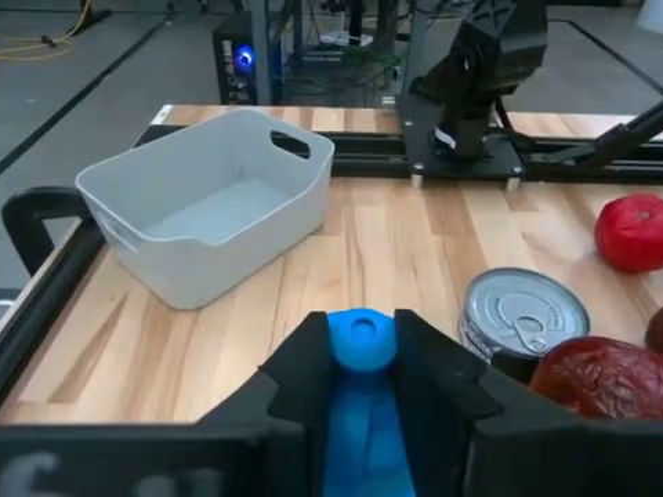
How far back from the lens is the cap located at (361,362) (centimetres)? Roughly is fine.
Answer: 10
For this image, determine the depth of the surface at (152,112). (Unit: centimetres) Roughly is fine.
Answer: 265
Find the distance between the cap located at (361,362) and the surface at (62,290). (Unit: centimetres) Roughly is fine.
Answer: 36
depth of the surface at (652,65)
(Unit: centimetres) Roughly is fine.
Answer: 333
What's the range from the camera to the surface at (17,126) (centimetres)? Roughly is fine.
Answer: 249
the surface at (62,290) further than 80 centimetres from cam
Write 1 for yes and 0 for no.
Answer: 0
